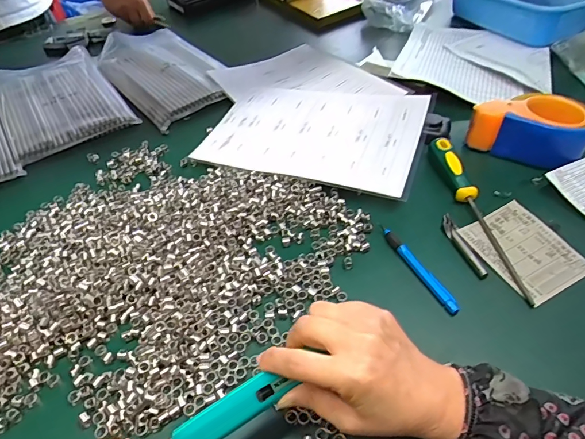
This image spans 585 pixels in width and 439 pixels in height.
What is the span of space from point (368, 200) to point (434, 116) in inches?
7.42

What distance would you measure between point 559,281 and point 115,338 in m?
0.446

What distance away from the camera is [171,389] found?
1.175 ft

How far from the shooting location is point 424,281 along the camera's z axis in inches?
16.86

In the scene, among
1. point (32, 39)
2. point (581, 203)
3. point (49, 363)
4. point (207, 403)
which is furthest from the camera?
point (32, 39)

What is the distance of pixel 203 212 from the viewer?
48.7cm

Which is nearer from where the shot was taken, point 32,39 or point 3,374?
point 3,374

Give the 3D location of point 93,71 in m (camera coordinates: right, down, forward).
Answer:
(-0.377, -0.281, 0.783)

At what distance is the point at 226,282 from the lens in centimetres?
43.4

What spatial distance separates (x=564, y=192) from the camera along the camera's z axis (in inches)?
19.45

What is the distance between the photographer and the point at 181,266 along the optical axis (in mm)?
441

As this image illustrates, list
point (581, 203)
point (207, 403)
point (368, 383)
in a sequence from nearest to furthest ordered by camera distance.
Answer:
point (368, 383) < point (207, 403) < point (581, 203)

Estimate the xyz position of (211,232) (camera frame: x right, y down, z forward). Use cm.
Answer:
(-9.3, 1.5, 47.0)

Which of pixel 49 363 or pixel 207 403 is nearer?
pixel 207 403

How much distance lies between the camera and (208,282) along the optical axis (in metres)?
0.430

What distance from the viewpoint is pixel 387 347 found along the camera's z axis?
0.272 metres

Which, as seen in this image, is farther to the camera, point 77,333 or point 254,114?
point 254,114

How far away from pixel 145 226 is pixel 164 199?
49mm

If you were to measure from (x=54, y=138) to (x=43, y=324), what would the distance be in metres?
0.353

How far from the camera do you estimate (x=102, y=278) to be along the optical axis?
426 mm

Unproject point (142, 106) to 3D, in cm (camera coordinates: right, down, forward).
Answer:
(-25.3, -19.1, 69.6)

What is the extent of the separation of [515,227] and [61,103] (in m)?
0.722

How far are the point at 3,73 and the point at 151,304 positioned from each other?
0.681 m
